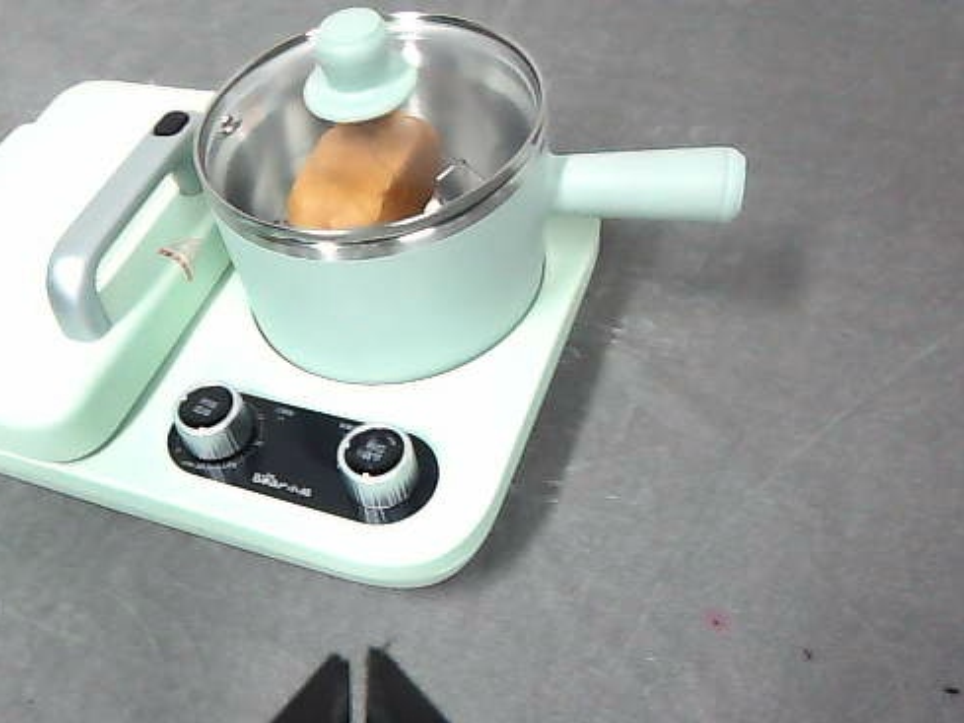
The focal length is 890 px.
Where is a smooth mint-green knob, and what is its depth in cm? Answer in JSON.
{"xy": [361, 79], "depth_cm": 37.4}
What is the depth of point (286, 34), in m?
0.734
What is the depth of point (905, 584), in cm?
38.6
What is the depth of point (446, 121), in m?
0.427
